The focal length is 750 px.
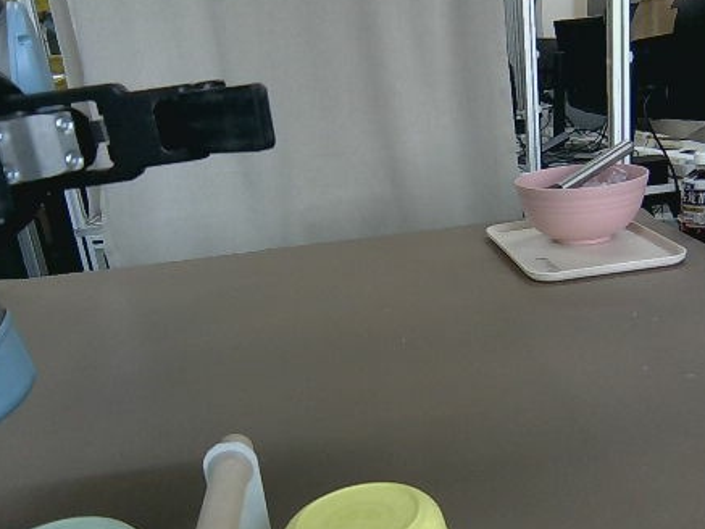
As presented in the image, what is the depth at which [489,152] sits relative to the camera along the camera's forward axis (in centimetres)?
189.7

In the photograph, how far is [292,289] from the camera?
42.84 inches

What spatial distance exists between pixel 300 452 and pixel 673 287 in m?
0.524

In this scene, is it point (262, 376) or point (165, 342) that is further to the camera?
point (165, 342)

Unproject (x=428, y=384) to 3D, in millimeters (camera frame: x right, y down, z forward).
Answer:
(74, 117, 720)

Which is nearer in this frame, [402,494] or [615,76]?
[402,494]

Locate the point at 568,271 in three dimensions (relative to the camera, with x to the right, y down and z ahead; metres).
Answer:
(0.284, 0.009, 0.966)

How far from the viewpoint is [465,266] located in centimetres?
108.5

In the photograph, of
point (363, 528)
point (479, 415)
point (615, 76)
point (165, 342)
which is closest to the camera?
point (363, 528)

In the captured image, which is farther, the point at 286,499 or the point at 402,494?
the point at 286,499

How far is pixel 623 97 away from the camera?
1.237 meters

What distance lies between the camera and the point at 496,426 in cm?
62.1

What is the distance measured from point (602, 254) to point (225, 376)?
559 mm

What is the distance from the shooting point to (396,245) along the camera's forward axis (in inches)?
49.23

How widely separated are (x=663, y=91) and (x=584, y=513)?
178.6 centimetres

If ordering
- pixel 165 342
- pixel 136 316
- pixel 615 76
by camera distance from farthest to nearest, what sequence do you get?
pixel 615 76
pixel 136 316
pixel 165 342

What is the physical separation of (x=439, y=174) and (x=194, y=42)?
2.199ft

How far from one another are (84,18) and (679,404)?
1.667 metres

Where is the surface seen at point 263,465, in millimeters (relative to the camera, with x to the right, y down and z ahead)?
(-73, 166, 612)

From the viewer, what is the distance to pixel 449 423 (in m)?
0.639

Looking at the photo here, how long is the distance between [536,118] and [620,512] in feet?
4.965

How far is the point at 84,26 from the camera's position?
1833 mm

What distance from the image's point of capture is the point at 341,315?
3.116 feet
